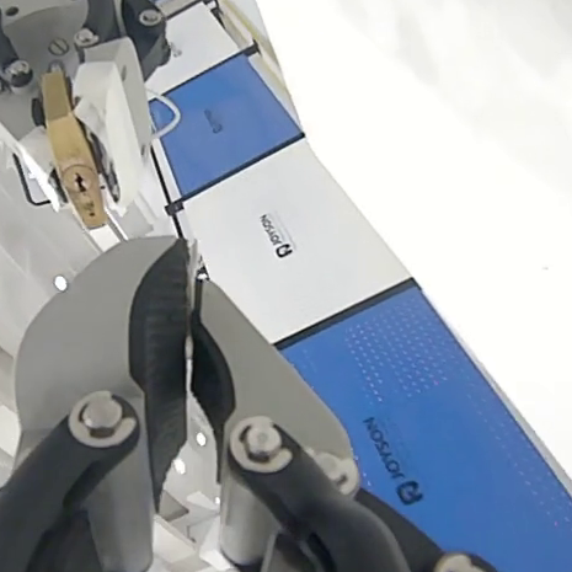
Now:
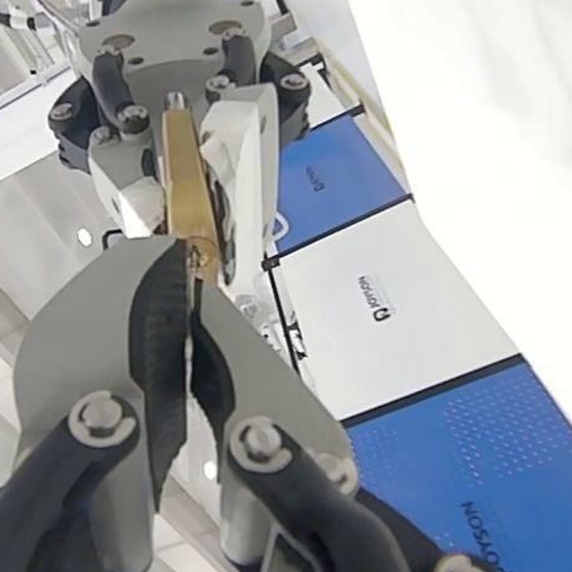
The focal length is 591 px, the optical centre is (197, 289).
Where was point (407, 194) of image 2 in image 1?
[301, 132]
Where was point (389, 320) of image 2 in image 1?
[291, 255]
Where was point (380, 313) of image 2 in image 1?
[283, 249]
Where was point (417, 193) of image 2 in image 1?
[307, 129]
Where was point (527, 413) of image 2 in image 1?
[419, 333]
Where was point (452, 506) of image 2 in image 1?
[357, 426]
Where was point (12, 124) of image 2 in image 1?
out of view
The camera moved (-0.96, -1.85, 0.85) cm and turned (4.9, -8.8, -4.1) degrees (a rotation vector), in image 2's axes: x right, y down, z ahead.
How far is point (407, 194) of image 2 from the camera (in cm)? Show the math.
Match in image 1: (301, 132)
Lens distortion: small
With the camera's turn undone = (301, 132) rotated by (-4.9, 8.8, 4.1) degrees = (405, 191)
Disparity in y = 191 - 194 = -3 px, too small to triangulate
Depth by eye ≈ 366.0 cm
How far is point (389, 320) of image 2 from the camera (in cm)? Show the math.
Match in image 1: (291, 255)
Lens distortion: small
With the camera's turn undone = (291, 255) rotated by (-4.9, 8.8, 4.1) degrees = (388, 316)
Disparity in y = 316 - 320 = -4 px, too small to triangulate
Depth by eye ≈ 302.5 cm
